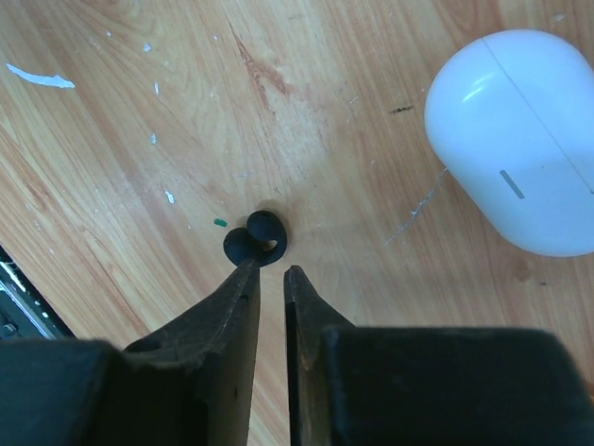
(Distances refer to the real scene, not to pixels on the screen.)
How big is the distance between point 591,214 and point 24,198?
0.788 feet

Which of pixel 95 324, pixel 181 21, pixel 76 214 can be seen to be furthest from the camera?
pixel 95 324

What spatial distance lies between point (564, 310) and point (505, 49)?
10.0 cm

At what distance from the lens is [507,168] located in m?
0.104

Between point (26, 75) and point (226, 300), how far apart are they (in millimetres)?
139

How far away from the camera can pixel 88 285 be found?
228 millimetres

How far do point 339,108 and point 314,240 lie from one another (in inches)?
2.14

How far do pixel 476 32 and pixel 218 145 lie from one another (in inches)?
3.66

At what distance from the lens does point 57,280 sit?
23.5 cm

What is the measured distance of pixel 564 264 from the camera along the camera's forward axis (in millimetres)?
138

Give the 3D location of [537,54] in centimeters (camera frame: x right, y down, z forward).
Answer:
(5.5, -3.9, 9.3)

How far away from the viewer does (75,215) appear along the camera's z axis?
200 mm

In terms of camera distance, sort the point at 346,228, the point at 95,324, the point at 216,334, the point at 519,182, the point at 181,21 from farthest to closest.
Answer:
the point at 95,324 → the point at 346,228 → the point at 181,21 → the point at 519,182 → the point at 216,334

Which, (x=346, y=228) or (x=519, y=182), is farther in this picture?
(x=346, y=228)

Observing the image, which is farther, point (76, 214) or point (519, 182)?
point (76, 214)

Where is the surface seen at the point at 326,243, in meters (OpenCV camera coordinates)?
(0.012, 0.008, 0.163)

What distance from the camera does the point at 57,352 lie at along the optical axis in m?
0.033

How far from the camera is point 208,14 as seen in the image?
0.427 feet

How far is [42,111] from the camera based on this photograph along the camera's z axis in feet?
0.566

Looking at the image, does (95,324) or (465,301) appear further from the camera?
(95,324)

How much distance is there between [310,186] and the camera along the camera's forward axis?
15.2 centimetres

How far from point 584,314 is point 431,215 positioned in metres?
0.065

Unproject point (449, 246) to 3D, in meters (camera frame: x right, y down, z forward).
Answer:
(0.055, 0.008, 0.147)
